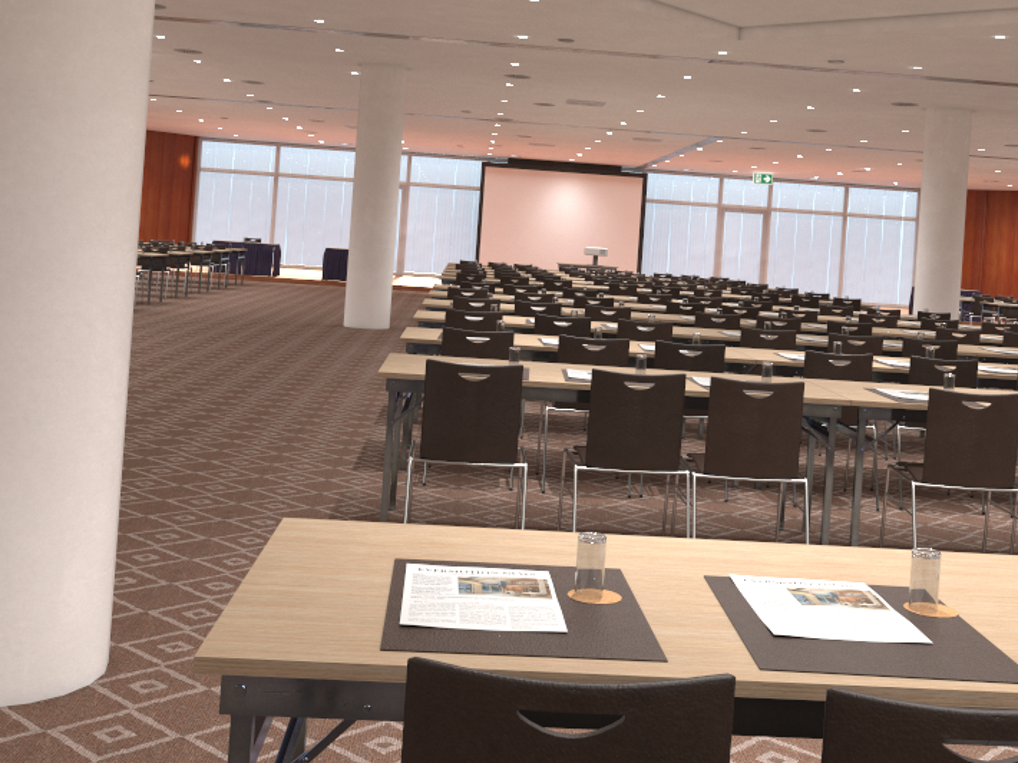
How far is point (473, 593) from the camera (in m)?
2.335
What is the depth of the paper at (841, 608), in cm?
242.0
